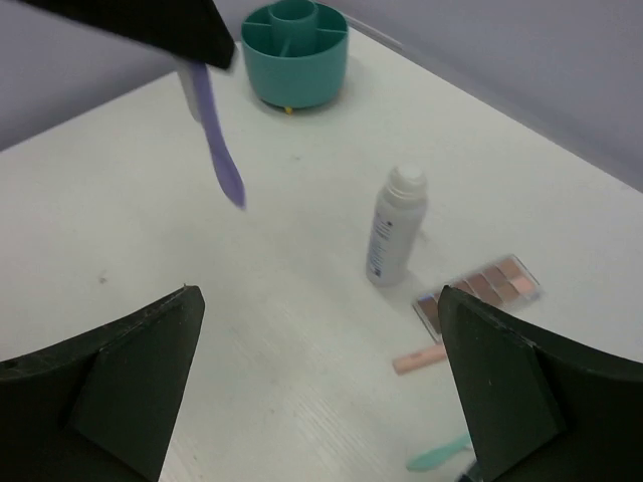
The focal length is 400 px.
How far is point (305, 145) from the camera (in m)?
0.539
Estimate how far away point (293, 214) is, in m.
0.473
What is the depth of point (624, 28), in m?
0.444
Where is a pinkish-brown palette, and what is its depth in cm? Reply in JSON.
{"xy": [503, 283], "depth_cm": 41.5}
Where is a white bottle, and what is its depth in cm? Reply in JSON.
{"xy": [400, 206], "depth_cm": 31.2}
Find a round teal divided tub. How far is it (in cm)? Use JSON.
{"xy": [295, 39], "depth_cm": 51.3}
